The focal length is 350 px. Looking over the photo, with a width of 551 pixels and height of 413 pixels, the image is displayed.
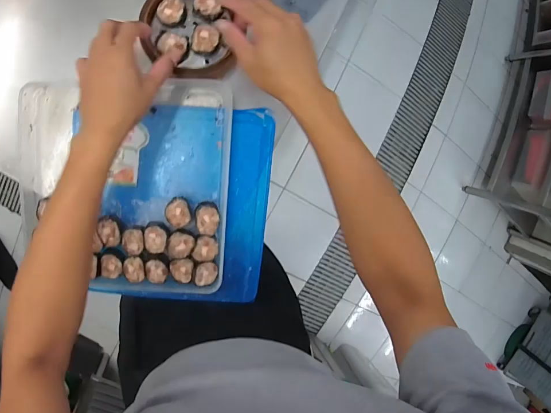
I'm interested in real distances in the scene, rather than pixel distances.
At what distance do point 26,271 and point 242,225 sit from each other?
1.045 ft

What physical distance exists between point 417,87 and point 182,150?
1340 millimetres

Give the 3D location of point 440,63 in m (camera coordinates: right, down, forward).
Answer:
(0.826, -0.663, 1.468)

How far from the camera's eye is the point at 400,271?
33.2 centimetres

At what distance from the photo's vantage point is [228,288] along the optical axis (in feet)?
1.790

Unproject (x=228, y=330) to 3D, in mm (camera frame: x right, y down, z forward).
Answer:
(-72, 205, 552)

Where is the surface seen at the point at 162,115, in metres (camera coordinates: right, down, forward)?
(-0.155, -0.129, 0.463)

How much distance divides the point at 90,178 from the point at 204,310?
1.197 ft

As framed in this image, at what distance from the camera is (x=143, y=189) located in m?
0.480

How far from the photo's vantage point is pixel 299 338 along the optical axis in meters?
0.551

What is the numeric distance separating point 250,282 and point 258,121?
24.7cm

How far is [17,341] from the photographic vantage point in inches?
9.41

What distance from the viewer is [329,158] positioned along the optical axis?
1.185 feet

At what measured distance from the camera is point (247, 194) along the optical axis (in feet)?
1.700

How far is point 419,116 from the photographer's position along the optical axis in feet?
4.853

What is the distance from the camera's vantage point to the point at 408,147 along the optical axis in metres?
1.478

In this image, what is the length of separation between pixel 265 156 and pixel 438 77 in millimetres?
1387
